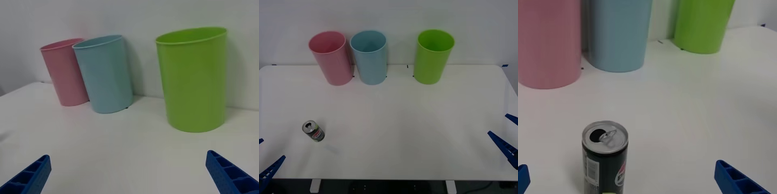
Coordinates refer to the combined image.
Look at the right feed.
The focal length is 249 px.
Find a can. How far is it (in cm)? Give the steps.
Location: (605, 165)
Edges: (583, 164), (625, 164)
Size in pixels = 625 − 583 = 42 px
Physical size ≈ 4.8 cm
Depth = focal length × physical size / size in pixels = 249 × 4.8 / 42 = 28.5 cm
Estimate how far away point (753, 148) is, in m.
0.41
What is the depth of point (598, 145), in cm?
26.8
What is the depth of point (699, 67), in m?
0.67
